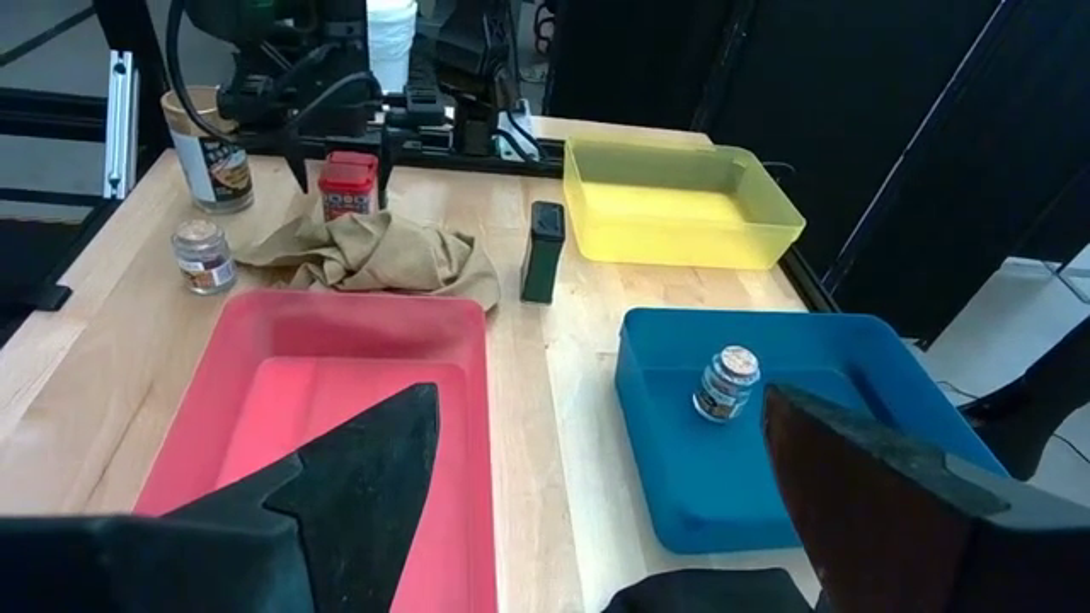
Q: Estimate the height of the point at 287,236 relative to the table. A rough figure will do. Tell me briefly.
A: Measured up from the table, the point at 287,236 is at 33 millimetres.
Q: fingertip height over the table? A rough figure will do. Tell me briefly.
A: The tool tip's height over the table is 275 millimetres.
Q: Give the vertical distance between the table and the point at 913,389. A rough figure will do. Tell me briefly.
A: Measured up from the table, the point at 913,389 is at 51 millimetres.
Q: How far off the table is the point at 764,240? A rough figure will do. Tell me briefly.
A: The point at 764,240 is 48 millimetres above the table.
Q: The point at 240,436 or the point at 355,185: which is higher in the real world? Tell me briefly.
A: Of the point at 240,436 and the point at 355,185, the point at 355,185 is higher.
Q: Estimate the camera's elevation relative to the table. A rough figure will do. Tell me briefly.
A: The camera is 360 millimetres above the table.
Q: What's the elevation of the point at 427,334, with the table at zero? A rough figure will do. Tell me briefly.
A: Measured up from the table, the point at 427,334 is at 29 millimetres.
